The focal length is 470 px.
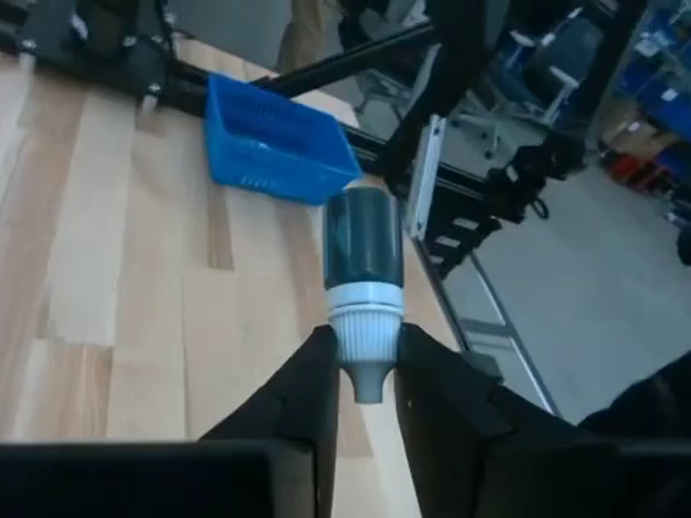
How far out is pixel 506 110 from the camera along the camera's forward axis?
3.949 metres

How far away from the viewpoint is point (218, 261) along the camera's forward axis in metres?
0.380

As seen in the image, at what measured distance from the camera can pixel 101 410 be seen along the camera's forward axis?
0.256 metres

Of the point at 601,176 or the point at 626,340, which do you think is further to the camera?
the point at 601,176

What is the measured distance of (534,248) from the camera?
2.991m

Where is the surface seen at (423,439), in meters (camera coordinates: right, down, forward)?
(0.013, 0.031, 0.080)

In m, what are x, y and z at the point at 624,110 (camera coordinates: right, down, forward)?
(2.457, -1.315, 4.194)

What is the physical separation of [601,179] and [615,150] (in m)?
0.734

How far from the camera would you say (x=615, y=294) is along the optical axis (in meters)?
3.156

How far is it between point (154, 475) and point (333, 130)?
20.26 inches

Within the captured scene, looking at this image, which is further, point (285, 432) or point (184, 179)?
point (184, 179)

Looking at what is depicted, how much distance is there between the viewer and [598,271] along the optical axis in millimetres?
3288

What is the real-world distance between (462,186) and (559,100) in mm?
3370

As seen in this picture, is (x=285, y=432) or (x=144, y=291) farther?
(x=144, y=291)

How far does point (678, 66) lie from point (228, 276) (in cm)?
477.8

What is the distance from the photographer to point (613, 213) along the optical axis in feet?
14.643

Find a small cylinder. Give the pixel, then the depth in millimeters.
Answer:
[364, 266], 105 millimeters

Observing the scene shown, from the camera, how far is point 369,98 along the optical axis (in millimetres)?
2364
